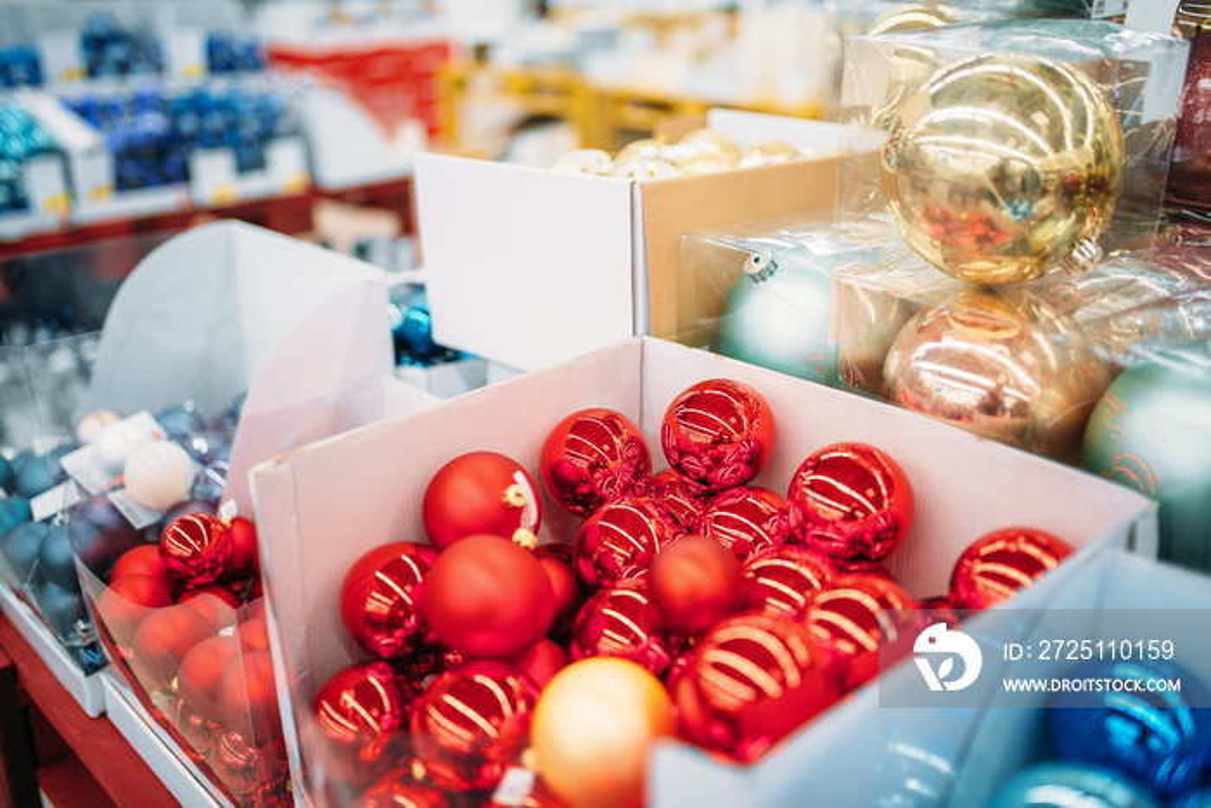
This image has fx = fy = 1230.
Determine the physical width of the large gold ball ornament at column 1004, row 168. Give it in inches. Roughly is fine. 6 inches
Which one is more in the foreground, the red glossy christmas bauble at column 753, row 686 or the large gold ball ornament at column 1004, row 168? the red glossy christmas bauble
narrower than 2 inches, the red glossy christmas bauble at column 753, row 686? no
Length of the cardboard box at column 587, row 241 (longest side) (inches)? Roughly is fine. 14 inches
